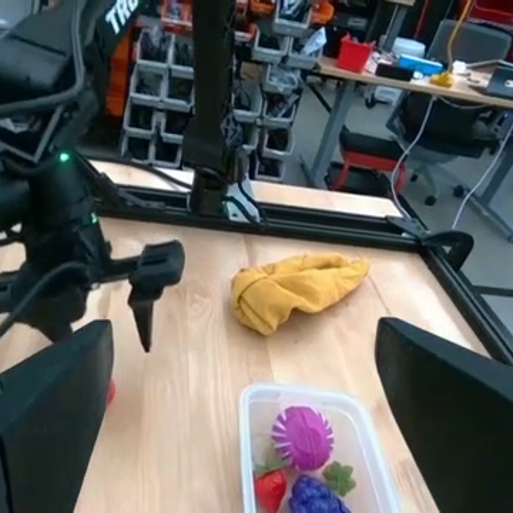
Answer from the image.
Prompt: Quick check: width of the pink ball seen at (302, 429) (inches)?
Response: 2 in wide.

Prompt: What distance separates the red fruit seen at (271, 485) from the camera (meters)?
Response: 0.37 m, roughly.

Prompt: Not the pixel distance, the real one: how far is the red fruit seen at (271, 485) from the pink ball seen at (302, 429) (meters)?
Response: roughly 0.06 m

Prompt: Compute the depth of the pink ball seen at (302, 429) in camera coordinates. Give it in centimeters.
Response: Maybe 40 cm.

